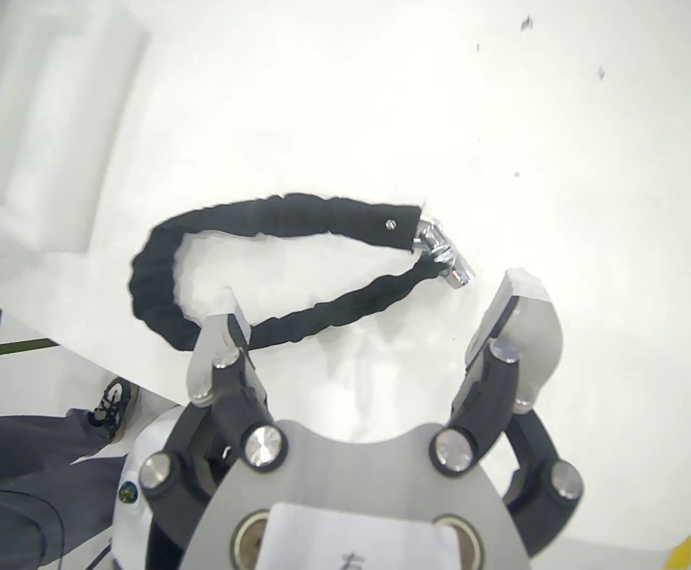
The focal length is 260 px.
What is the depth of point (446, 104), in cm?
19.8
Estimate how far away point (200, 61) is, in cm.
23.3
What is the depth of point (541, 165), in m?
0.187
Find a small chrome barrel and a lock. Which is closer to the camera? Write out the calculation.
Small chrome barrel: at (446, 259), depth ≈ 16.1 cm
Lock: at (270, 208), depth ≈ 19.8 cm
Compare the depths: 16.1 < 19.8
Answer: small chrome barrel
